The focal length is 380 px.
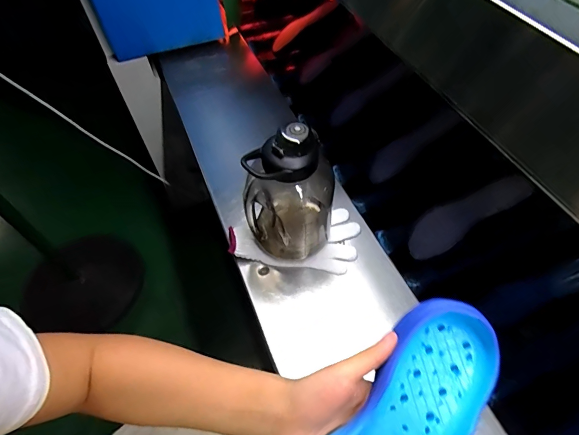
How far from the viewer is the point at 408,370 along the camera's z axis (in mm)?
293

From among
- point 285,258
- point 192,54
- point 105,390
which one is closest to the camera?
point 105,390

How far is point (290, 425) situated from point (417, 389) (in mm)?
102

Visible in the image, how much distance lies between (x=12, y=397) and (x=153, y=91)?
983 millimetres

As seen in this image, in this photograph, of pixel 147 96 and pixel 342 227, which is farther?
pixel 147 96

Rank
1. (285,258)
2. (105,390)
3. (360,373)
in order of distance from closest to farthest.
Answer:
(360,373)
(105,390)
(285,258)

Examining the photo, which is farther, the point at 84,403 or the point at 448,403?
the point at 84,403

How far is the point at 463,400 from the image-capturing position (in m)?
0.285

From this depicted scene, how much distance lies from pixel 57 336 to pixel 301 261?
1.195 ft

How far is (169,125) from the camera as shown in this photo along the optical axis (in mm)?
1168

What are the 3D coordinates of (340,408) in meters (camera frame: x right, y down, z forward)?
(0.039, 0.148, 0.288)

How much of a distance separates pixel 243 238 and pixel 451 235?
36.6cm

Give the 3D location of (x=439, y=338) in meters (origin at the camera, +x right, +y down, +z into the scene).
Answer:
(0.121, 0.098, 0.300)

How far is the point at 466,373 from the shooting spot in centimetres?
29.2

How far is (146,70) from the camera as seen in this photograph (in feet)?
3.358

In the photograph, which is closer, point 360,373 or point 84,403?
point 360,373

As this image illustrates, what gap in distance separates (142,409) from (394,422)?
206 mm

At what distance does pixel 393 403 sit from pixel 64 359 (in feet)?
0.874

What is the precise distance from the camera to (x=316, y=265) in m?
0.617

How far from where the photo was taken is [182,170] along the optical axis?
1305 mm

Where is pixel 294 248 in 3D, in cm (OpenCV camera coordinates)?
(0.8, 5.0, 60.7)

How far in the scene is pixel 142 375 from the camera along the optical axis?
315 millimetres

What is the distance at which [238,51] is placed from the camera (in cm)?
117.4
